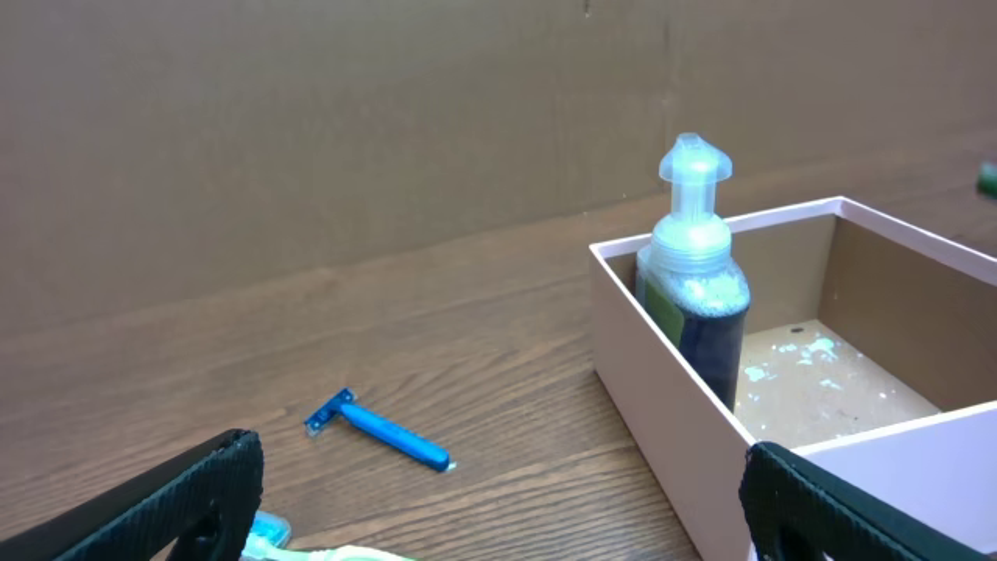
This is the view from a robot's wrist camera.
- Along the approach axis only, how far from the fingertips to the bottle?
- 17.0 cm
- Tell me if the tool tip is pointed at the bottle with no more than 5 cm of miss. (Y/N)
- N
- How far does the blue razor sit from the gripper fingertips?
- 26.6 cm
